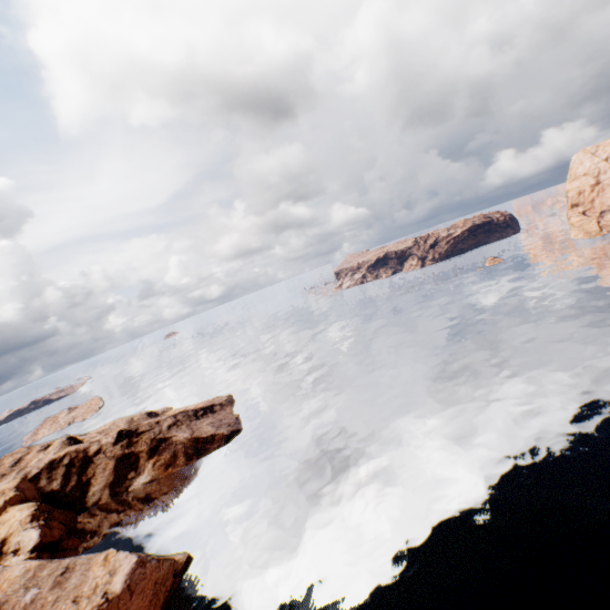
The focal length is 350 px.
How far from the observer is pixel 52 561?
127ft

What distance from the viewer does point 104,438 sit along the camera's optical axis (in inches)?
2698

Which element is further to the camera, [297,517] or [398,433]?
[398,433]

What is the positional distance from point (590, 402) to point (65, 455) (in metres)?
82.4

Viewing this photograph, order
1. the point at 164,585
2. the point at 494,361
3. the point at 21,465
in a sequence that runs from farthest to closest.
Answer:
the point at 21,465
the point at 494,361
the point at 164,585

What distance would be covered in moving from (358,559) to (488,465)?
16930 mm

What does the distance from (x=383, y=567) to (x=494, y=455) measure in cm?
1734

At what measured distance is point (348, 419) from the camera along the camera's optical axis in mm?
59725

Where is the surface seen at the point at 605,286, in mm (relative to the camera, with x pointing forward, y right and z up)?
(71938, 62284, 3777)

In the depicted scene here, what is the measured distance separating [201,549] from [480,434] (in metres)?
36.5

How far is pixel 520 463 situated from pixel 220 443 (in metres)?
49.8

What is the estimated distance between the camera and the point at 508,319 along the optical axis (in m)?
74.1

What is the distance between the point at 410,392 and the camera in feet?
199

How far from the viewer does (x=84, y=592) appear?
113 ft

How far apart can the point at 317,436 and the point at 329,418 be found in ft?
16.2

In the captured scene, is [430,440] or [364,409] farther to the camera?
[364,409]

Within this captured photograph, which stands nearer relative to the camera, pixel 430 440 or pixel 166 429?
pixel 430 440

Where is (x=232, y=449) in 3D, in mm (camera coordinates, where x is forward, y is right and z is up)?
(65184, -12943, -25897)

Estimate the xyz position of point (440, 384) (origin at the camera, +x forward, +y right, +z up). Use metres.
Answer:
(59.32, 22.74, -13.22)

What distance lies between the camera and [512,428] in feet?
141

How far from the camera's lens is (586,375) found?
4715 cm

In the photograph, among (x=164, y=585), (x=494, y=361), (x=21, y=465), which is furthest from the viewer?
(x=21, y=465)

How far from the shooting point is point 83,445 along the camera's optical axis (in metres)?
67.6
